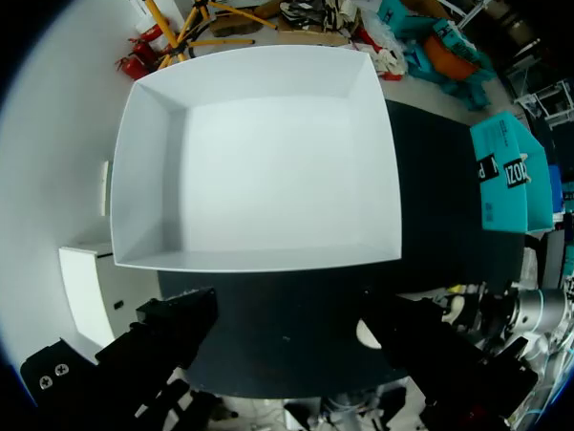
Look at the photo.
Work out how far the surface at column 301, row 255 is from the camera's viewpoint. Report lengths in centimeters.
29.0 cm.
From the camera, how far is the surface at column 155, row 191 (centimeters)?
32.2 cm.
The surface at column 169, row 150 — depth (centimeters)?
34.7 cm.
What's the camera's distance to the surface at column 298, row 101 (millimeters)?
349 mm.
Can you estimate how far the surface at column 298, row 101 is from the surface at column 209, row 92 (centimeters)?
17.2 cm.
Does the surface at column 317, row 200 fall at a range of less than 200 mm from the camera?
No.
